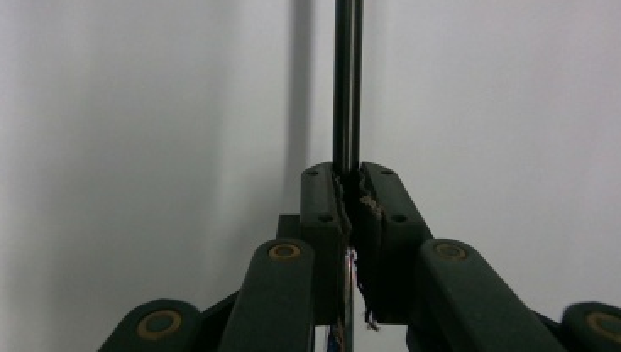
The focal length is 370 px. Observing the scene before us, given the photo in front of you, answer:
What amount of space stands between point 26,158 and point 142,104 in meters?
0.05

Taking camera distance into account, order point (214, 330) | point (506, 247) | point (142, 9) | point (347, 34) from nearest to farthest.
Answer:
point (214, 330) → point (347, 34) → point (142, 9) → point (506, 247)

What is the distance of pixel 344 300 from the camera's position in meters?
0.08

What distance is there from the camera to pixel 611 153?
0.14 meters

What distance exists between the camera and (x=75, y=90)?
127 millimetres

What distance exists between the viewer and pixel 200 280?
138 mm

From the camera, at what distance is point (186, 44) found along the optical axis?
5.00 inches

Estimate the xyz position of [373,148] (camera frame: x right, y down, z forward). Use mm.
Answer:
(23, -10, 136)

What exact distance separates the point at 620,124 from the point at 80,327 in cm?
22.2

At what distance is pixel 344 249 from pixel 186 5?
100 mm

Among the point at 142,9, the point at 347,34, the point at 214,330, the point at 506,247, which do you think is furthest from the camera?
the point at 506,247

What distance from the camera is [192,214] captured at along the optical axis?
0.443 ft

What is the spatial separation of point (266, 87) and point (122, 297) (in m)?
0.10

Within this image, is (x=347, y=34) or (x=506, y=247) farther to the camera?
(x=506, y=247)

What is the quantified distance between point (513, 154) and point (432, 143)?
3.3 cm

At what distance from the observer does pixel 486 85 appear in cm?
13.5

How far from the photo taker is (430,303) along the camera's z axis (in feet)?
0.21

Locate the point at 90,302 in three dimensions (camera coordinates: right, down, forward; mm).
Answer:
(-83, 48, 137)

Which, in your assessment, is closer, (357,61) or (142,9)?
(357,61)

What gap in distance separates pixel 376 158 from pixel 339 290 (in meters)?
0.07

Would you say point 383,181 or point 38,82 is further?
point 38,82

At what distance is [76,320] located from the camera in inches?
5.42

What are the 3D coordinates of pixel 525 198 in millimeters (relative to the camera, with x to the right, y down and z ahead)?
(84, 9, 142)
